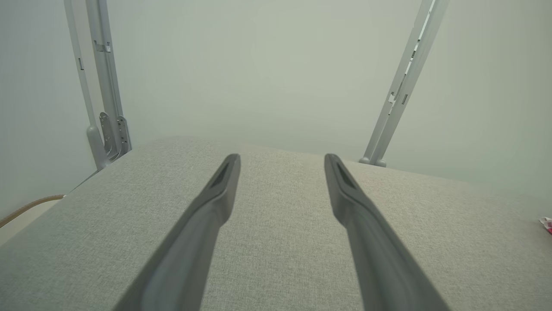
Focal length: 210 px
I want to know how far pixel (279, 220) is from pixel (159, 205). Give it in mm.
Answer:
173 mm
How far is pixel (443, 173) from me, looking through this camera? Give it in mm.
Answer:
810 mm
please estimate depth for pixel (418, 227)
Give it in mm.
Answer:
319 mm
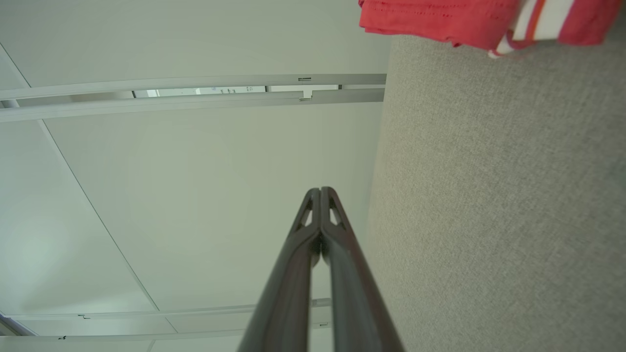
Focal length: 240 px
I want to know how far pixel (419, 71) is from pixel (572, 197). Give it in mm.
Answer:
185 mm
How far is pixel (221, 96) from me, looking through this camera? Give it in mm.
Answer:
676 mm
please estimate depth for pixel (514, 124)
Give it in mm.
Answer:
144 mm
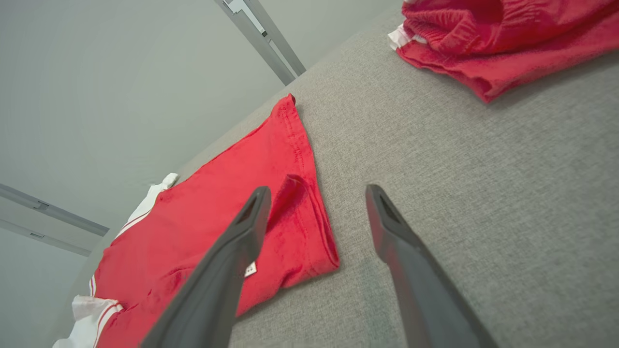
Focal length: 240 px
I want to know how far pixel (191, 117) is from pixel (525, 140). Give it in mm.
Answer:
787 mm
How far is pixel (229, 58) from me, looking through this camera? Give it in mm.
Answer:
644 mm
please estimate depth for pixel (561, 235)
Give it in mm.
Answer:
108 mm
